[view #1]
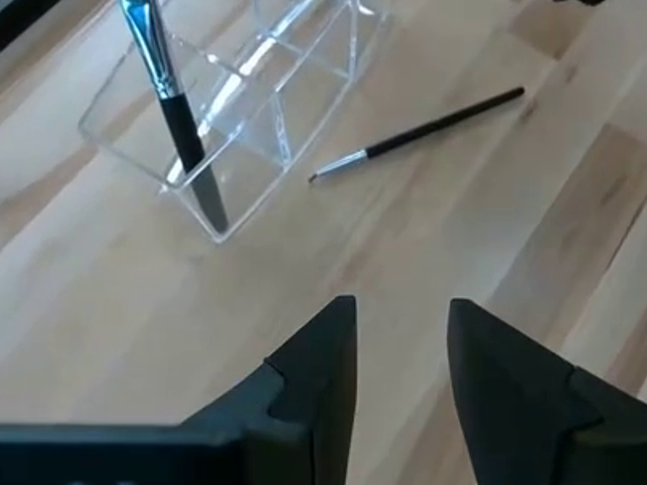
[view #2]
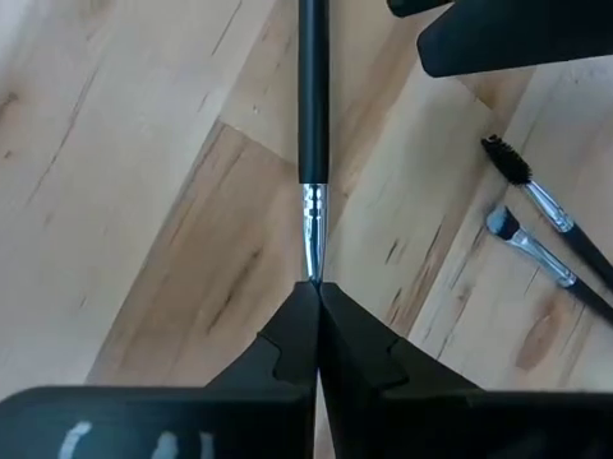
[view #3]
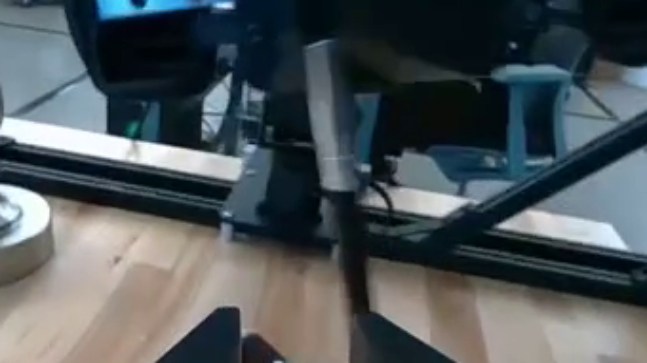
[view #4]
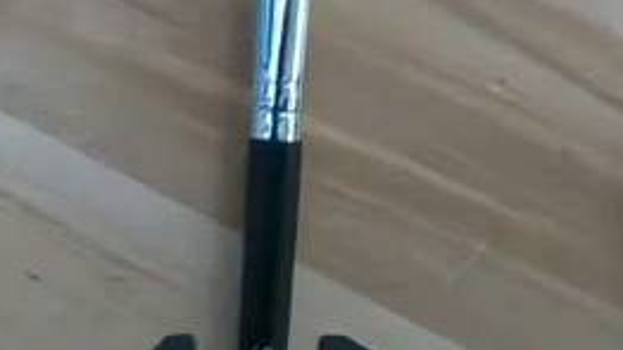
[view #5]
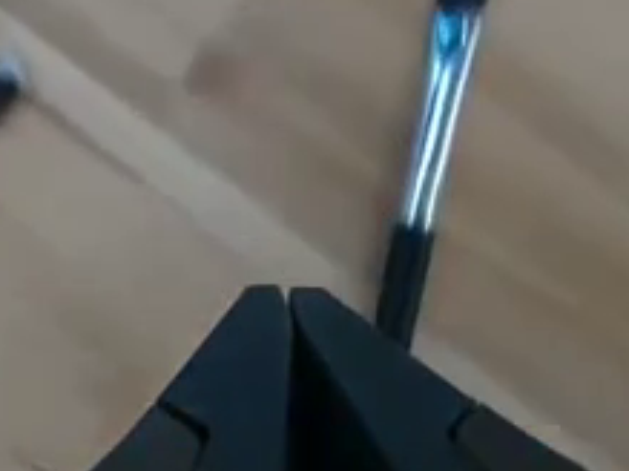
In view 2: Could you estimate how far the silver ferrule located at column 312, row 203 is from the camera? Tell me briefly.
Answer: It's roughly 0.109 metres from the lens.
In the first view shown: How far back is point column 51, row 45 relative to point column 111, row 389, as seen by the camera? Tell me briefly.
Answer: About 0.063 metres further away.
